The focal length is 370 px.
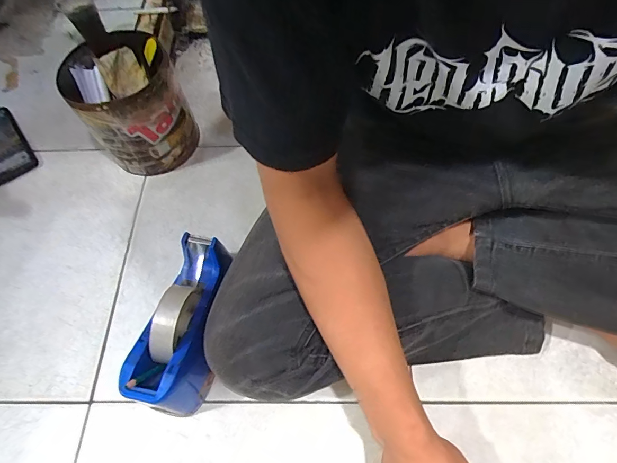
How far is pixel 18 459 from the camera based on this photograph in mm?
421

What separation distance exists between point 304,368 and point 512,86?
0.308 metres

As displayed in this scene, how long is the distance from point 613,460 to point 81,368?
63.5 cm

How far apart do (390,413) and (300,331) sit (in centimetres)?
10.8

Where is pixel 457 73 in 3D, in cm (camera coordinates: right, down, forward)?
(10.9, -11.6, 27.4)

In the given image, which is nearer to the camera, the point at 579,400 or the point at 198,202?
the point at 579,400

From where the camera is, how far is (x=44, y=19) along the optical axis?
28.81 inches

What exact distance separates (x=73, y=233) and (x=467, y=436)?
23.82 inches

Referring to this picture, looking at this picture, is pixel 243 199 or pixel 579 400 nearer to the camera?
pixel 579 400

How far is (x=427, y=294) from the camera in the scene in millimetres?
405

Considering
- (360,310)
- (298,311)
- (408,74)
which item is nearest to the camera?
(408,74)

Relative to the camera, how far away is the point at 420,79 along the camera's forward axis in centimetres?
30.5

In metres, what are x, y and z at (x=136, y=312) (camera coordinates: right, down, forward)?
(-0.235, 0.111, 0.509)

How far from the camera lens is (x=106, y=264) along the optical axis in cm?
54.6

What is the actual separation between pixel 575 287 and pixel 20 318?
684 millimetres

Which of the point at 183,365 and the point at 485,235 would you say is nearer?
the point at 183,365

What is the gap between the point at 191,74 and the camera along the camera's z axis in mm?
694

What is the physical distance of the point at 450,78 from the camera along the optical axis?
0.918 feet

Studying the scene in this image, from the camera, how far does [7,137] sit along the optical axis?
67.0cm

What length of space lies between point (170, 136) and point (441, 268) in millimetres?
434

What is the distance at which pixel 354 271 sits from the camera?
0.334 m

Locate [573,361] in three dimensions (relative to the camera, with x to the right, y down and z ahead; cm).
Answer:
(32.9, 16.2, 46.3)

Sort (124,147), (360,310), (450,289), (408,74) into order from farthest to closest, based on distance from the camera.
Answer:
(124,147)
(450,289)
(360,310)
(408,74)
